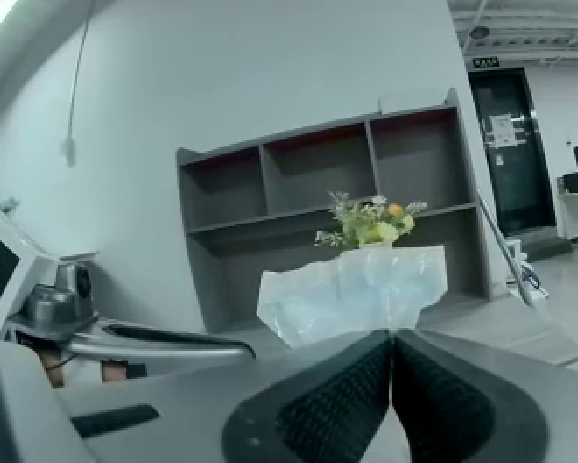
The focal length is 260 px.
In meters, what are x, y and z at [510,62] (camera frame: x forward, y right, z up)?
(2.382, 2.959, 2.457)

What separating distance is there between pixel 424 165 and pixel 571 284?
2264 mm

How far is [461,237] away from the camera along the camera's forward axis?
0.672m

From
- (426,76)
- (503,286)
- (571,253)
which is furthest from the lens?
(571,253)

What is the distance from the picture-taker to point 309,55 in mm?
812

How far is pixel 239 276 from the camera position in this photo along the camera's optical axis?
0.970 m

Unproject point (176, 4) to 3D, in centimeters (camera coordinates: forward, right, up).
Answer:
(104.2, -62.3, 101.6)

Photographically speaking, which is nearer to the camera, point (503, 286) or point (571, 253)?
point (503, 286)

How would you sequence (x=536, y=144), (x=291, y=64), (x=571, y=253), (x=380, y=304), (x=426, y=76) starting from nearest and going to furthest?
(x=380, y=304) < (x=426, y=76) < (x=291, y=64) < (x=571, y=253) < (x=536, y=144)

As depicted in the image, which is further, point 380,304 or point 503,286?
point 503,286

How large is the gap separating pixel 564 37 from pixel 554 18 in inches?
32.99

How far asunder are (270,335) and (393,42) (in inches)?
39.52

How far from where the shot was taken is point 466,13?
163.6 cm

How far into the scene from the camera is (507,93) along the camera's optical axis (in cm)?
256.4

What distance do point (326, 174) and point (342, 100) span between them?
247 millimetres

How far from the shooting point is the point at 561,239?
2266 millimetres

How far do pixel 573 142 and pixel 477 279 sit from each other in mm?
3845

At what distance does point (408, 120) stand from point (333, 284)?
682 mm

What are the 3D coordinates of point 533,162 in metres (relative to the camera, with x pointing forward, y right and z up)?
(2.505, 3.292, 0.937)

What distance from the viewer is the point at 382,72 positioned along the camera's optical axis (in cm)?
72.4

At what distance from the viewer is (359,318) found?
11.4cm

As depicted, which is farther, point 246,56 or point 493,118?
point 493,118

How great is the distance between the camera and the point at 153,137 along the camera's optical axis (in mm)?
1078
